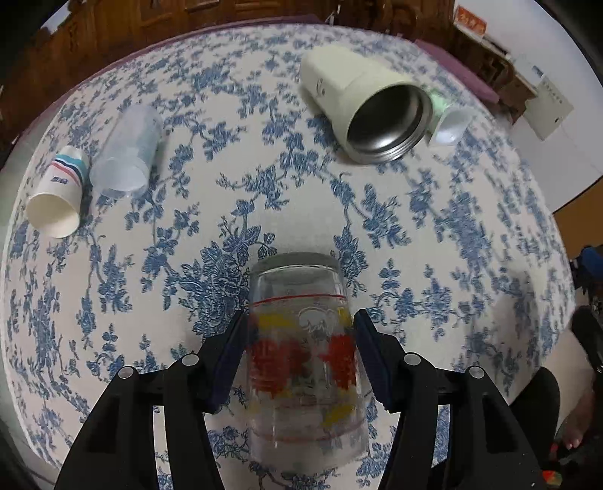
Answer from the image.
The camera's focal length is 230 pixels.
How far does the camera sit from the worktop at [433, 211], in centimetres? Round it. Write numbers in words.
nineteen centimetres
What depth would a depth sensor at the camera report for the cream tumbler at [361, 97], in centimetres? Round it. Write numbers in words.
thirteen centimetres
what is distance of point [182, 314] to the camera
Use centimetres. Round it. Write numbers in words.
fourteen centimetres
Point [459, 97] is how far from the camera, in centimetres? Round it. Write numbers in words.
thirty centimetres
At what distance from the camera does point [375, 66] appear, in centimetres? Round it. Write numbers in words.
fourteen centimetres
